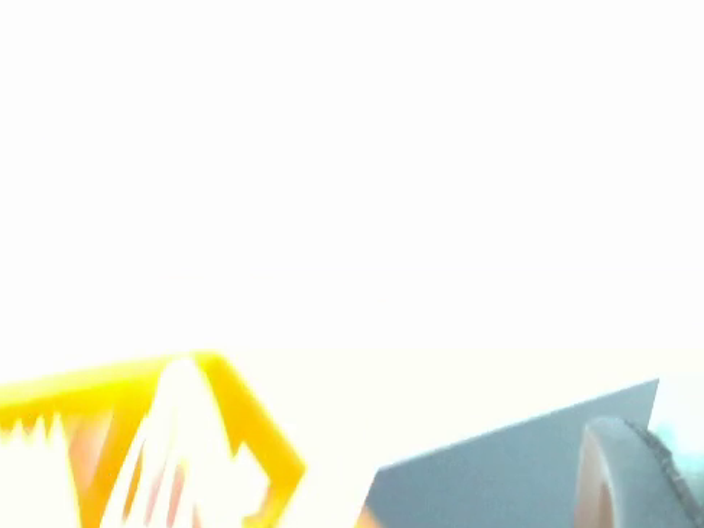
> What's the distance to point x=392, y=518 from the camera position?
~50.1 centimetres
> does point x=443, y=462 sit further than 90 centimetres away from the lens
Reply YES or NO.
NO
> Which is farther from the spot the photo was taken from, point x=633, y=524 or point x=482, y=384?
Point x=482, y=384
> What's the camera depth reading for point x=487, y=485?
~55.9 centimetres
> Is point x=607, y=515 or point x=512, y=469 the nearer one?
Point x=607, y=515
